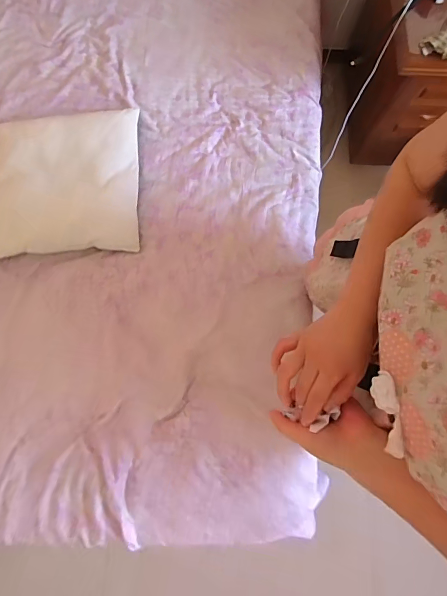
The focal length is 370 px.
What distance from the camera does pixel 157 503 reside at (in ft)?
2.924

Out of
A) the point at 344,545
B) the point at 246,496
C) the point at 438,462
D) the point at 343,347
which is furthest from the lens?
the point at 344,545

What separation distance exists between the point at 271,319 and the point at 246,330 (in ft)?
0.197

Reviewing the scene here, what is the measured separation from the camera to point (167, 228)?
91.0 cm

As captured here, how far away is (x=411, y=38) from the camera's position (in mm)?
649

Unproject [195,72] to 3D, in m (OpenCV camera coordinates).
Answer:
(-0.078, -0.621, 0.915)

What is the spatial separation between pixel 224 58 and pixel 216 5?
0.668ft

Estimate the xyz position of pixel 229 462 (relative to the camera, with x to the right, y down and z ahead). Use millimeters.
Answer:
(25, 317, 878)

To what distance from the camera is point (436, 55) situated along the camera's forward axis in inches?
22.98

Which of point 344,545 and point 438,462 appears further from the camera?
point 344,545

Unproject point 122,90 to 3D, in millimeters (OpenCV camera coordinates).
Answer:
(-274, -574, 949)

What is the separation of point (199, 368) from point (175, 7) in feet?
3.277

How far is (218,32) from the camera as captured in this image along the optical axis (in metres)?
0.943

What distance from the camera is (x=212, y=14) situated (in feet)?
3.016

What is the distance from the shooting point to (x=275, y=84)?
0.903 meters

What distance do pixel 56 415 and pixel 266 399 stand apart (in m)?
0.448

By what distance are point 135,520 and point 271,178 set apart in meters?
0.778

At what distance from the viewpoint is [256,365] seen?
862mm

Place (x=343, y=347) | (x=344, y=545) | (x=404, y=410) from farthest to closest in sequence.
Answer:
(x=344, y=545) → (x=343, y=347) → (x=404, y=410)

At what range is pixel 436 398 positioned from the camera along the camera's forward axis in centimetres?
28.0

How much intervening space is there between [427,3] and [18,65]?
3.480ft

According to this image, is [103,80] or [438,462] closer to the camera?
[438,462]

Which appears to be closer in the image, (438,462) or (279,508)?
(438,462)
